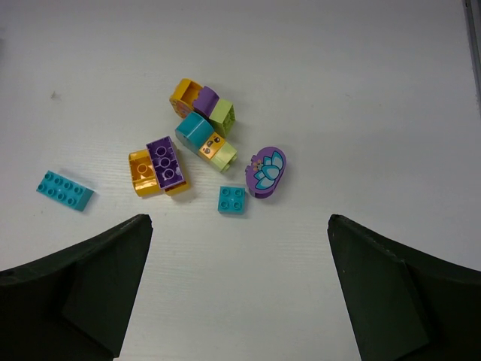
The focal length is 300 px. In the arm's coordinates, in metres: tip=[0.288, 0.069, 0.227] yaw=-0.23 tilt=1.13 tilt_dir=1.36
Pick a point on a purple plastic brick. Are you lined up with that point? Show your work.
Purple plastic brick: at (161, 150)
Going straight down, the gripper lands at: (250, 246)
Offset right in the picture ≈ -0.111 m
Offset up in the picture ≈ 0.118 m
Picture right, in the arm's axes = (cos(yaw), sin(yaw)) = (cos(-0.23), sin(-0.23)) = (0.974, -0.228)
Picture up, in the arm's axes = (-sin(yaw), cos(yaw)) = (0.228, 0.974)
Move = offset right · picture right + offset up · picture up = -0.111 · (0.974, -0.228) + 0.118 · (0.228, 0.974) = (-0.081, 0.140) m
New position = tip + move = (0.288, 0.069) + (-0.081, 0.140) = (0.207, 0.209) m
Distance to move = √((-0.081)² + 0.140²) = 0.162 m
Lined up (within 0.02 m)? 0.162 ≥ 0.02, so no
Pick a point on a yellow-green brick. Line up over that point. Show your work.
Yellow-green brick: at (226, 154)
Going straight down, the gripper lands at: (250, 246)
Offset right in the picture ≈ -0.028 m
Offset up in the picture ≈ 0.111 m
Picture right, in the arm's axes = (cos(yaw), sin(yaw)) = (cos(-0.23), sin(-0.23)) = (0.974, -0.228)
Picture up, in the arm's axes = (-sin(yaw), cos(yaw)) = (0.228, 0.974)
Move = offset right · picture right + offset up · picture up = -0.028 · (0.974, -0.228) + 0.111 · (0.228, 0.974) = (-0.002, 0.114) m
New position = tip + move = (0.288, 0.069) + (-0.002, 0.114) = (0.286, 0.183) m
Distance to move = √((-0.002)² + 0.114²) = 0.114 m
Lined up before the move (within 0.02 m)? 0.114 ≥ 0.02, so no
